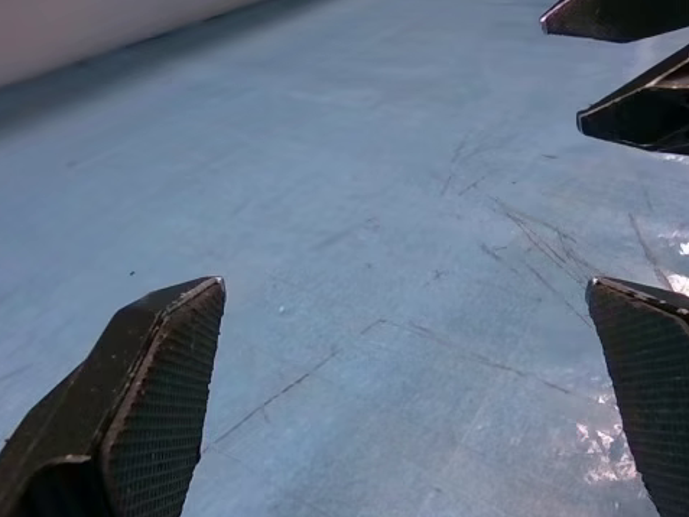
Camera distance of pixel [673, 20]? No need to be exact.
Estimated at 18 cm.
Need to know if pixel [444, 244] is further from the camera than pixel [335, 507]. Answer yes or no.
yes
What is the distance between the camera and pixel [412, 78]? No need to be exact.
The depth is 40 cm.
Need depth of pixel [405, 276] from the camera. No need to be exact.
That's 22 cm.
